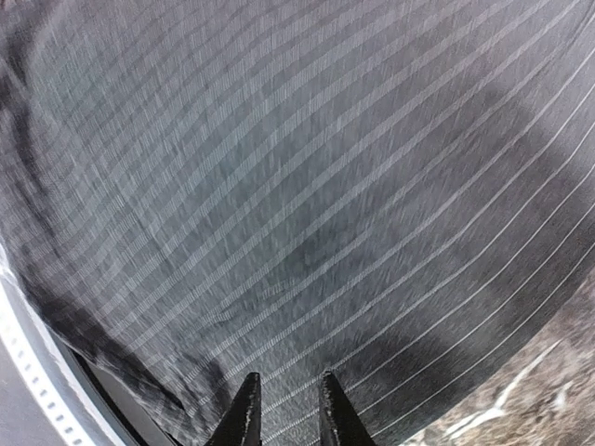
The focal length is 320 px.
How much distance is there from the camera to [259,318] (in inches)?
5.16

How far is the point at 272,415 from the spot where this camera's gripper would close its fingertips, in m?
0.052

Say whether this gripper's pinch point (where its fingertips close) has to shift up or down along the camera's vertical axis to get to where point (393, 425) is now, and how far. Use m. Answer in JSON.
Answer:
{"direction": "down", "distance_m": 0.040}

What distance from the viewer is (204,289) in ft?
0.441

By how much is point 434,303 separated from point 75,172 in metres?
0.191

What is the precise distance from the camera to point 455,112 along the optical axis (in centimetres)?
11.4

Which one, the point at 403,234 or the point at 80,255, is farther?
the point at 80,255

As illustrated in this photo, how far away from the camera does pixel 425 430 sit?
0.392 feet

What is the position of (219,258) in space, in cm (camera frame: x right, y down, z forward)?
(-2.9, 1.5, 13.3)

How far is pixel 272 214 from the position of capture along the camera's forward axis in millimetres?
129

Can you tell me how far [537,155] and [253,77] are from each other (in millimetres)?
129

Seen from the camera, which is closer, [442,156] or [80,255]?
[442,156]

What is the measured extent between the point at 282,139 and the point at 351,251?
5.2 centimetres

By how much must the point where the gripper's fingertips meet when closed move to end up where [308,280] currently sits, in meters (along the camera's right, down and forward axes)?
(0.007, -0.029, 0.034)

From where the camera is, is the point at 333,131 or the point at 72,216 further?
the point at 72,216

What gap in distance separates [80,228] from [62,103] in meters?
0.080

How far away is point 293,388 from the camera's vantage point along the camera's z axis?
129mm

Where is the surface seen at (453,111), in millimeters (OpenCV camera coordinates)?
(68, -46, 115)

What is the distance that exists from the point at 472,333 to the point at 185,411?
0.142 m

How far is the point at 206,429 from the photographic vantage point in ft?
0.445

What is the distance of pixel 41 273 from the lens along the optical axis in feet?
0.492

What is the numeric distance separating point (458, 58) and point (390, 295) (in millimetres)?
105

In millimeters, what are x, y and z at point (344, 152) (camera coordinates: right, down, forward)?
(22, -28, 122)

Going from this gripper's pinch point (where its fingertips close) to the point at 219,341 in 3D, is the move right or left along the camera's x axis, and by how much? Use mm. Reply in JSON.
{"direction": "left", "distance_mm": 32}

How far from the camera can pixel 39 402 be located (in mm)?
160
